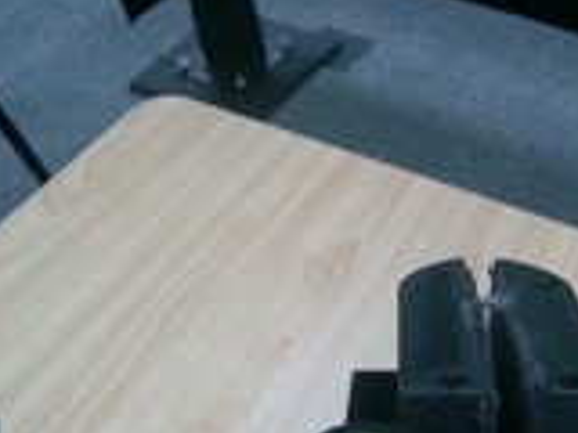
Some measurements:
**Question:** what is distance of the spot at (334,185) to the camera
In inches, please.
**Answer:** 17.8 in

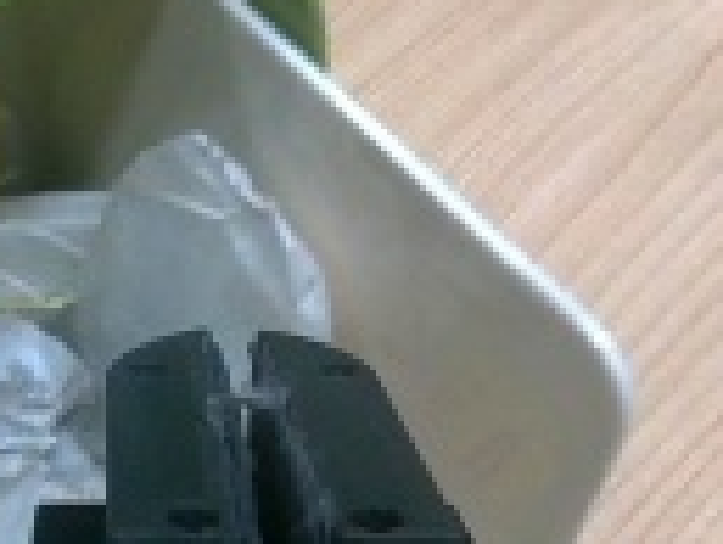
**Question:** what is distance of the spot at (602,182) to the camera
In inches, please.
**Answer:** 12.3 in

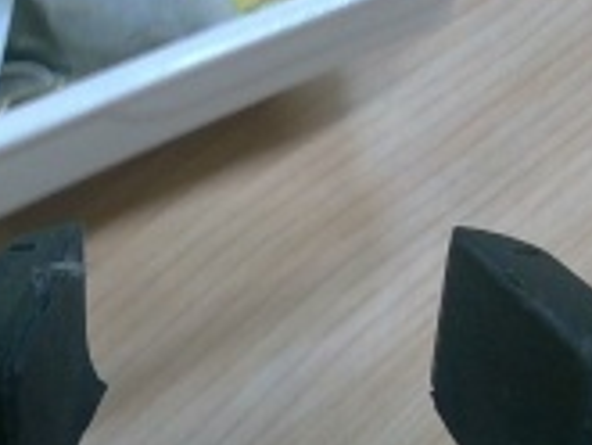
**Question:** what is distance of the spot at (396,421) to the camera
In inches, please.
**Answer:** 6.7 in

